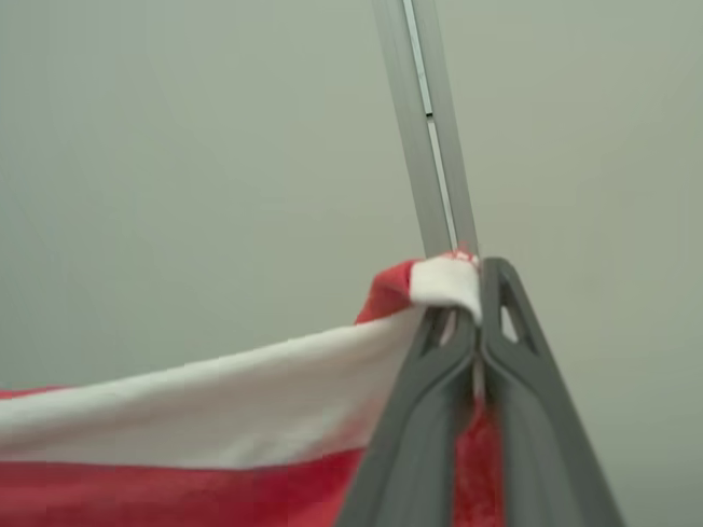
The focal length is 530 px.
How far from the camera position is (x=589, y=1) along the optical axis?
44.4cm

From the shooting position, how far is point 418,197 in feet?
1.918

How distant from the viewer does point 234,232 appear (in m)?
0.716

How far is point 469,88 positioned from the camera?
0.522 metres

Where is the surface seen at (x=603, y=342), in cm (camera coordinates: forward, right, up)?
(53.1, 26.5, -8.5)

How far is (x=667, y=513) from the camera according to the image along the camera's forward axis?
1.808ft

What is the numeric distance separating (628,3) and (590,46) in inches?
1.91

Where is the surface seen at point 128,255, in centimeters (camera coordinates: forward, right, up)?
(81.1, -30.2, 1.2)

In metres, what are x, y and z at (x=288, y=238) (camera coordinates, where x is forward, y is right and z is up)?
(0.681, -0.074, 0.030)

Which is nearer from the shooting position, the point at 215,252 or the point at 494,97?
the point at 494,97

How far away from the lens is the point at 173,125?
2.343ft

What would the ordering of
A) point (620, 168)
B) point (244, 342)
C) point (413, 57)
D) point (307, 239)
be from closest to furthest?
point (620, 168), point (413, 57), point (307, 239), point (244, 342)

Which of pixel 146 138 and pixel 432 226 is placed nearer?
pixel 432 226

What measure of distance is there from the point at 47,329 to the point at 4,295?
9.6 centimetres

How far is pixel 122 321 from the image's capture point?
2.808 feet

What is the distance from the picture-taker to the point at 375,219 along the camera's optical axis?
619 mm

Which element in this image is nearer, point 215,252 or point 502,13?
point 502,13

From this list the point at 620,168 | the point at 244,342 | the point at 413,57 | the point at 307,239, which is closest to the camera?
the point at 620,168

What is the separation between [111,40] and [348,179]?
0.365 metres

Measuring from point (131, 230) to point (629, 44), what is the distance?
670 millimetres

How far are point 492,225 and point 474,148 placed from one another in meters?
0.085

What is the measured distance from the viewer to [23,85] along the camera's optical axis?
0.812 m

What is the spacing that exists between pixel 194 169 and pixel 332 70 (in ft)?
0.767
